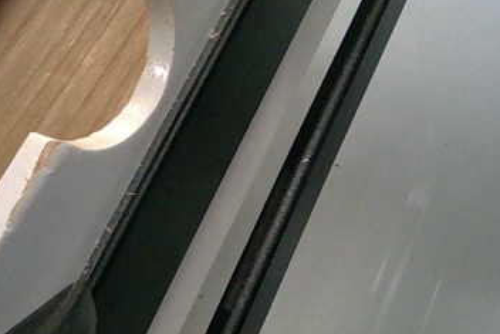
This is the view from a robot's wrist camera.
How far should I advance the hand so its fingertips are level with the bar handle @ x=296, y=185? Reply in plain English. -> The fingertips would come level with the bar handle @ x=296, y=185 after a forward move of 3.1cm.
